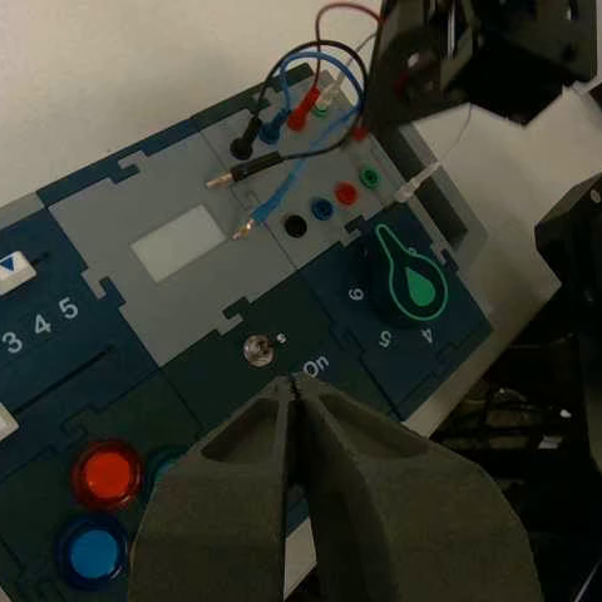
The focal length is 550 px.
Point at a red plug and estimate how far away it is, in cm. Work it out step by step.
Location: (296, 119)
Edges: (292, 129), (314, 87)
Apparent size = √((314 − 292)² + (129 − 87)²) = 47 px
Real size ≈ 2.9 cm
Depth = focal length × real size ÷ apparent size = 550 × 2.9 ÷ 47 = 33.9 cm
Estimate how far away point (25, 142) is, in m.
0.362
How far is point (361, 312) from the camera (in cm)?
32.5
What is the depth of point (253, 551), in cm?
7.0
